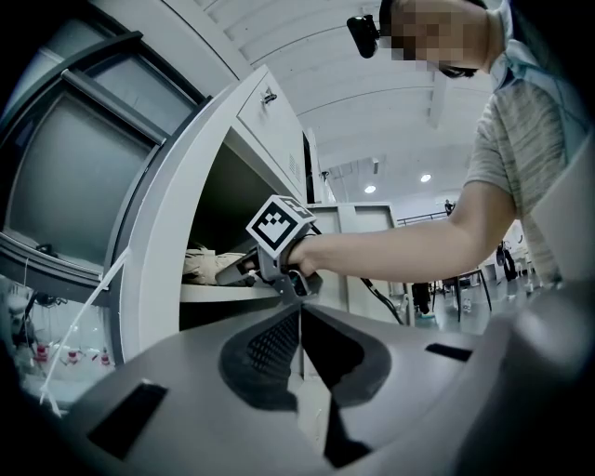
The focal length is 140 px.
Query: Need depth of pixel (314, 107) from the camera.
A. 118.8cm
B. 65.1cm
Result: A
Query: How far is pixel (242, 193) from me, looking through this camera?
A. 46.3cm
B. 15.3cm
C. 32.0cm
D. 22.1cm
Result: C
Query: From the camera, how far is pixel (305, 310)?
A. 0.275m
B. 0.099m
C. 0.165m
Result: B
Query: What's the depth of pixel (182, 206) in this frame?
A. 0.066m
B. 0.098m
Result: B
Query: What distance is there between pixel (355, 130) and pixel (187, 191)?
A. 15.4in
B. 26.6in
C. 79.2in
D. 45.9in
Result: C
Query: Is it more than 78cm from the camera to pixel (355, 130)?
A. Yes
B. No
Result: A
